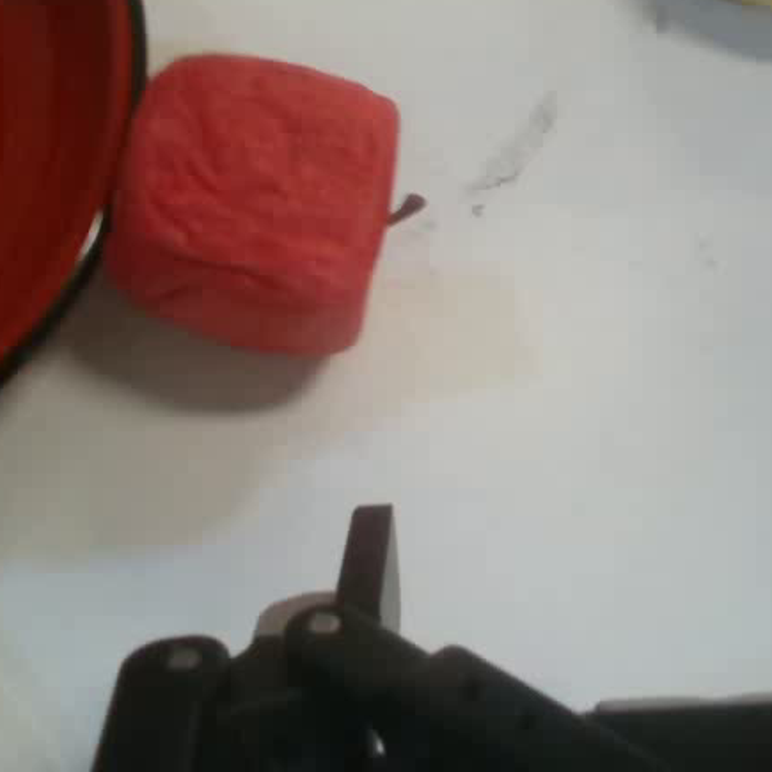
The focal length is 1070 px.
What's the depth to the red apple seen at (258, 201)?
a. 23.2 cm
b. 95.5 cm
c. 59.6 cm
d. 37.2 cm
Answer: a
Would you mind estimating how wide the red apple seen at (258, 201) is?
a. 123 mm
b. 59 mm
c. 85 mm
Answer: b
